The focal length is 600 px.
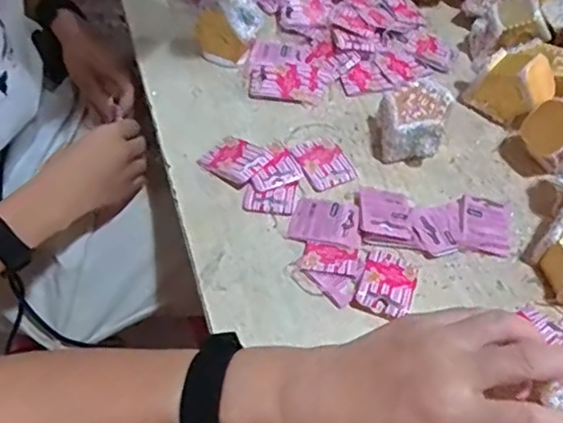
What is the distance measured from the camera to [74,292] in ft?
2.17

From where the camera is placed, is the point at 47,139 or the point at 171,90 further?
the point at 47,139

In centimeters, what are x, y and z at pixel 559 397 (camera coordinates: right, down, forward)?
(14.3, 9.5, 29.5)

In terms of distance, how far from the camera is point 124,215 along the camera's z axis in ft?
2.18

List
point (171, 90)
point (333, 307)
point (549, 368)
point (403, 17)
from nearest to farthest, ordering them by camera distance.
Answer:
point (549, 368), point (333, 307), point (171, 90), point (403, 17)

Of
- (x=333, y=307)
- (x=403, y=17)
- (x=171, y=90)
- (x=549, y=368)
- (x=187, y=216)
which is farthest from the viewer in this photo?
(x=403, y=17)

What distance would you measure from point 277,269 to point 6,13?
383mm

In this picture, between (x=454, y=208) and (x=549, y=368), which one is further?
(x=454, y=208)

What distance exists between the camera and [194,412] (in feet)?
1.07

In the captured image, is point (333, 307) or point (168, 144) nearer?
point (333, 307)

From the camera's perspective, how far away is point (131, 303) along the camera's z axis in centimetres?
67.9

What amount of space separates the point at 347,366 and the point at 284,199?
0.25 meters

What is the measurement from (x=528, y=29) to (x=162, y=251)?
1.545 ft

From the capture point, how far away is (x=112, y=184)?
1.994 feet

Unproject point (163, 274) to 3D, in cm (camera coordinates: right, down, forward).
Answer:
(-12.9, 7.0, 68.4)

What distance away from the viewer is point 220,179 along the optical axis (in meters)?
0.56

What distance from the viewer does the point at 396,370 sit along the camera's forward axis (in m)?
0.30

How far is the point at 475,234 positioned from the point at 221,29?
0.32 metres

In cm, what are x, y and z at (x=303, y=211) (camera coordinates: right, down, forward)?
(2.2, 0.0, 53.8)

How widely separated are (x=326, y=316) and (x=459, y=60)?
1.185ft

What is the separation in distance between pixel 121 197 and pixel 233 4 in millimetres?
225

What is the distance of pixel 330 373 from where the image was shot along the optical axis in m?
0.32

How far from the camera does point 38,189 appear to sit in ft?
1.89
